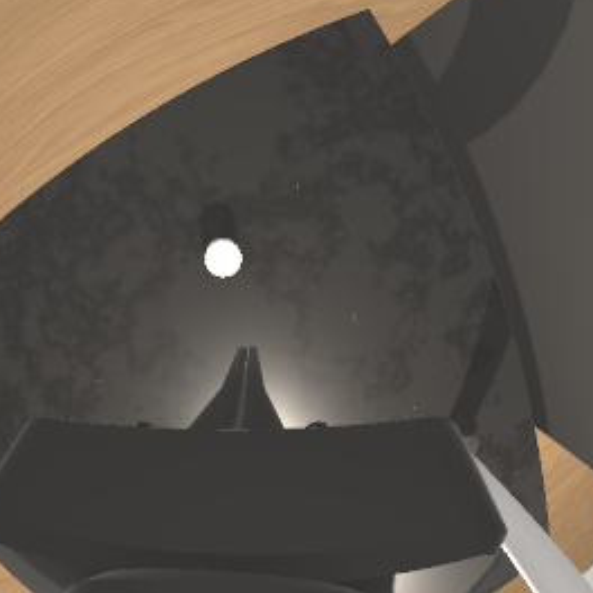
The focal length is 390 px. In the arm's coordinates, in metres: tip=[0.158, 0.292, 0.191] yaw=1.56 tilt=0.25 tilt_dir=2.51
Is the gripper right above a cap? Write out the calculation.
Cap: pixel (223, 257)
Going straight down, the gripper lands at: (226, 253)
Error right in the image ~ -0.003 m
Error up in the image ~ -0.002 m
Image right, in the arm's axes = (cos(yaw), sin(yaw)) = (cos(1.56), sin(1.56)) = (0.011, 1.000)
Image up, in the arm's axes = (-sin(yaw), cos(yaw)) = (-1.000, 0.011)
Move = error right * image right + error up * image up = -0.003 * (0.011, 1.000) + (-0.002) * (-1.000, 0.011) = (0.002, -0.003) m
Target = tip + move = (0.158, 0.292) + (0.002, -0.003) = (0.160, 0.289) m
Distance to move = sqrt(0.002**2 + (-0.003)**2) = 0.004 m
Lined up (within 0.02 m)? 0.004 < 0.02, so yes
